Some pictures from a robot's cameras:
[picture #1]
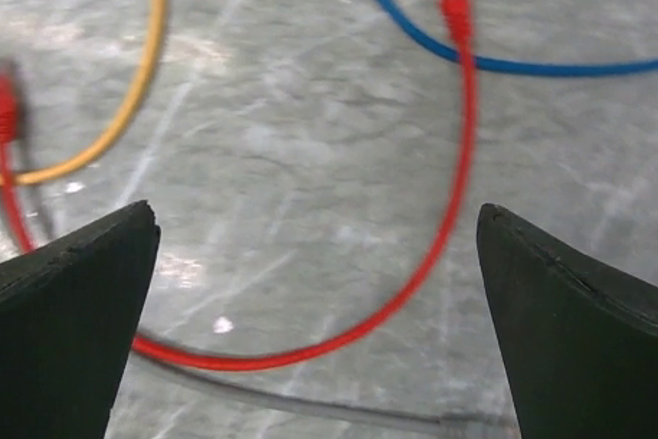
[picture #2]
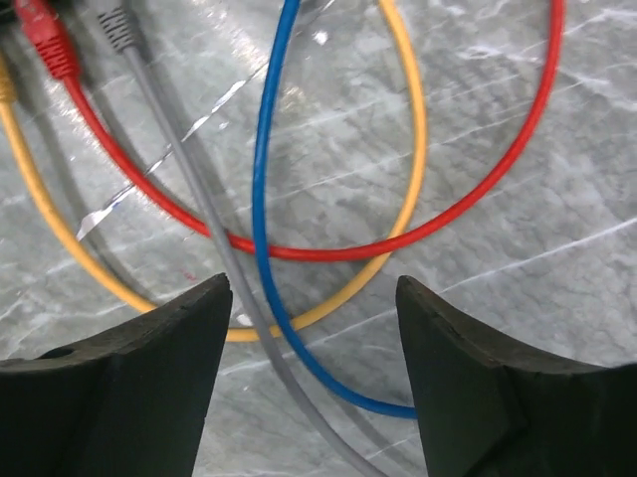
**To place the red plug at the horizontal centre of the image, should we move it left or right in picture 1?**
right

